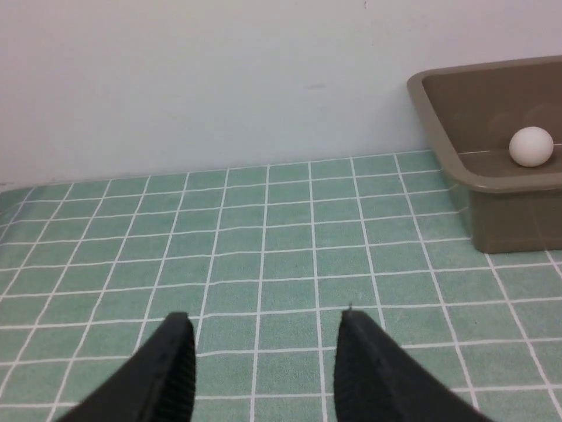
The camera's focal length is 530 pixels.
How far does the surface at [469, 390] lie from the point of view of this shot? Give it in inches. Around 13.9 inches.
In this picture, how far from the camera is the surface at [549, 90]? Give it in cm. Around 55.2 centimetres.
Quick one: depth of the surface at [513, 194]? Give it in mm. Around 401 millimetres.
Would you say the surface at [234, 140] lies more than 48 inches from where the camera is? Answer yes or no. No.
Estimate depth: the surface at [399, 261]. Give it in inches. Around 18.2 inches.
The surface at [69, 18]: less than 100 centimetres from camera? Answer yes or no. Yes.
